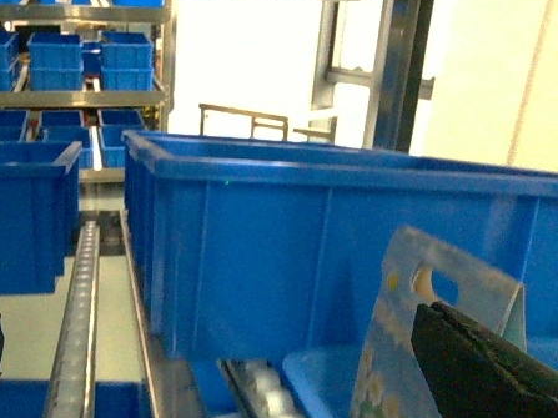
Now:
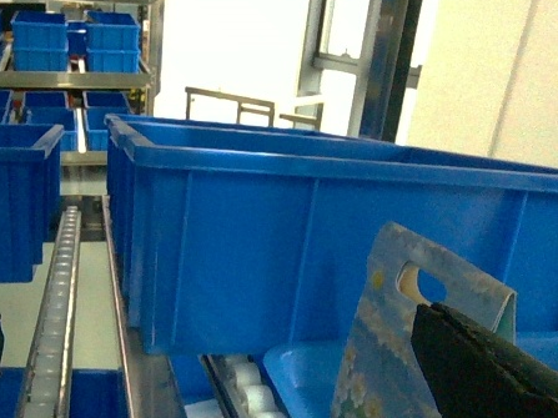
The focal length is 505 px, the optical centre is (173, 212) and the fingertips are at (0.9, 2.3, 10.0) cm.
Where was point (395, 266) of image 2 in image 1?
[409, 268]
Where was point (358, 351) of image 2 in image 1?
[376, 351]
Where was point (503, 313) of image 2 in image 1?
[512, 308]
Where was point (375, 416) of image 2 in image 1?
[393, 413]
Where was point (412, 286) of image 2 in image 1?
[426, 286]
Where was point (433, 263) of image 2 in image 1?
[446, 264]
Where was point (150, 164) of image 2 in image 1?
[169, 175]
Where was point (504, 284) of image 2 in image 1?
[514, 279]
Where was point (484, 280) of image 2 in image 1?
[495, 277]
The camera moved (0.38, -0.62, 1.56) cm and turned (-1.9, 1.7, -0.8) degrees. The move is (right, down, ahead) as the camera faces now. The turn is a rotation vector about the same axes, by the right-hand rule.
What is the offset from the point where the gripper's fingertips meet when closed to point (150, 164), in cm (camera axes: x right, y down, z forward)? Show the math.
Match in image 1: (169, 175)
Lens distortion: small
Corrected for the turn = (169, 175) rotated by (1.9, -1.7, 0.8) degrees = (155, 158)
Disparity in y = 158 − 164 = -6 px, too small to triangulate
Depth by eye ≈ 36.2 cm
Right of the camera = (x − centre x) × depth ÷ focal length = (150 − 173) × 36.2 ÷ 505 = -1.6 cm
Down from the camera = (y − centre y) × depth ÷ focal length = (164 − 212) × 36.2 ÷ 505 = -3.4 cm
From the fingertips = (right, down, depth) − fingertips = (-1.6, -3.4, 36.2) − (0.9, 2.3, 10.0) = (-2.5, -5.7, 26.2) cm
Is that point where the fingertips would close? no
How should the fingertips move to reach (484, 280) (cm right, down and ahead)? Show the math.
Match in image 1: (495, 277)
Lens distortion: small
Corrected for the turn = (495, 277) rotated by (1.9, -1.7, 0.8) degrees = (472, 263)
Disparity in y = 263 − 280 = -17 px
Pixels from centre = 263 − 212 = 51 px
Depth = (focal length × move down − pixels from centre × move ahead) ÷ disparity = (505 × (-0.62) − 51 × 1.56) ÷ (-17) = (-313.1 − 79.56) ÷ (-17) = -392.66 ÷ (-17) = 23.1 cm
Right of the camera = (x − centre x) × depth ÷ focal length = (484 − 173) × 23.1 ÷ 505 = 14.2 cm
Down from the camera = (y − centre y) × depth ÷ focal length = (280 − 212) × 23.1 ÷ 505 = 3.1 cm
From the fingertips = (right, down, depth) − fingertips = (14.2, 3.1, 23.1) − (0.9, 2.3, 10.0) = (13.3, 0.8, 13.1) cm
Is that point where the fingertips would close? no
